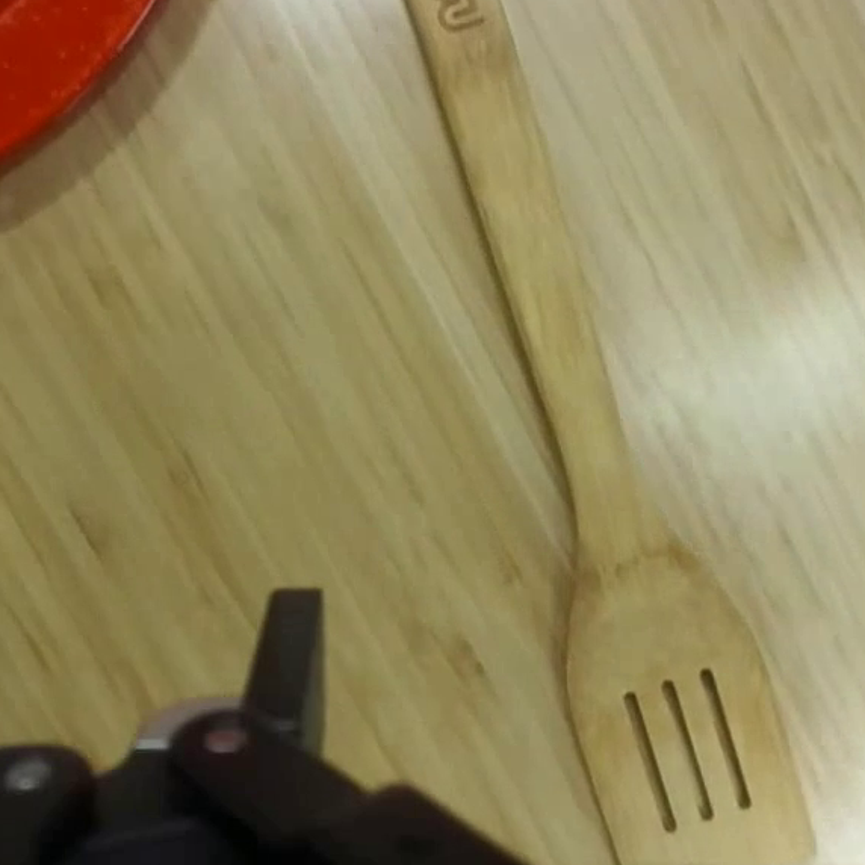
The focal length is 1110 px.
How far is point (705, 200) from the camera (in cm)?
32.6
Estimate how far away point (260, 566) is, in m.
0.334
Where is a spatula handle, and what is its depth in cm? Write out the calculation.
Location: (564, 365)
Endpoints: (491, 256), (569, 232)
Span in the image = √((569 − 491)² + (256 − 232)²) = 82 px
True span ≈ 2.3 cm
Depth = focal length × true span ÷ span in the image = 1110 × 2.3 ÷ 82 = 31.1 cm
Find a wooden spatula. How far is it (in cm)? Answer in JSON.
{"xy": [678, 728], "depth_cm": 34.0}
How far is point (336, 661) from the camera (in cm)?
33.8
